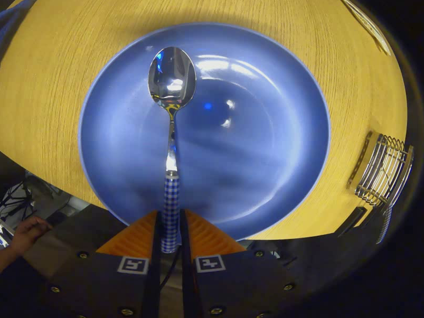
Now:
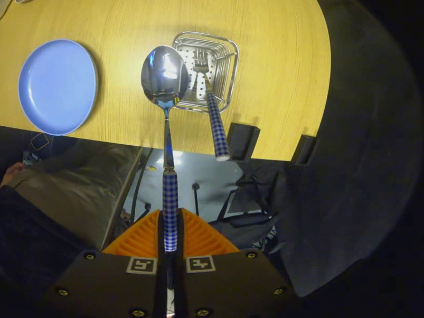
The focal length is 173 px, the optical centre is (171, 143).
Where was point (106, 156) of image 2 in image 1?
hidden
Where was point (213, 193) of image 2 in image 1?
hidden
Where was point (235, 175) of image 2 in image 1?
hidden
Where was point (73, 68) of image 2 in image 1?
[264, 117]
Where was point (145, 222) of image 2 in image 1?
on the gripper
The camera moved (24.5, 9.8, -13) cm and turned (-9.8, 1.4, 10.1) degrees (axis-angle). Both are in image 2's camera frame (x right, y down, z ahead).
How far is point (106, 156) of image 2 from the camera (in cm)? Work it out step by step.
Same point in image 1: hidden, so can't triangulate
Depth by eye ≈ 55.6 cm
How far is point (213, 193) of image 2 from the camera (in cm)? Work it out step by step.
Same point in image 1: hidden, so can't triangulate
Depth by eye ≈ 129.4 cm
